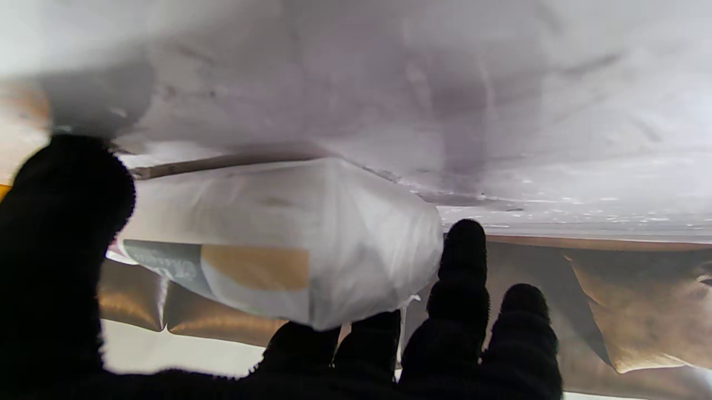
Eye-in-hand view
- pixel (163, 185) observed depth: 3.8 in
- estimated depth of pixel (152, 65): 1.6 in
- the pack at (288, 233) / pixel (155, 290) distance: 22.5 in
